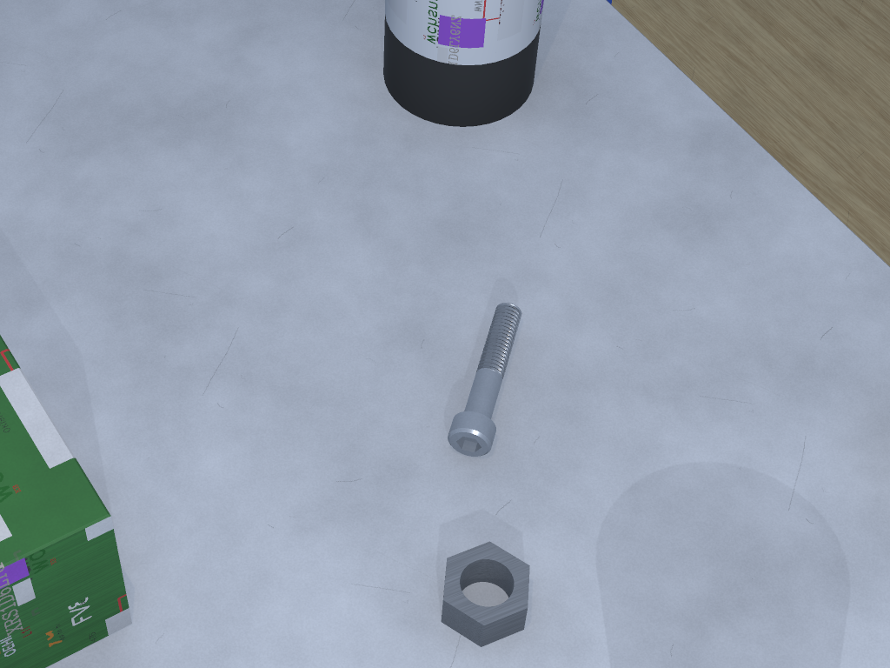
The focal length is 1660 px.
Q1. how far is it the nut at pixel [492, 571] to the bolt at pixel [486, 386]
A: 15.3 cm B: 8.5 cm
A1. B

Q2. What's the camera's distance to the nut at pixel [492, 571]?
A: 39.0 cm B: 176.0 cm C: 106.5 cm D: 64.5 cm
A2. D

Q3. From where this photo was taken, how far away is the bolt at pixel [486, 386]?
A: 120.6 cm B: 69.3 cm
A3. B

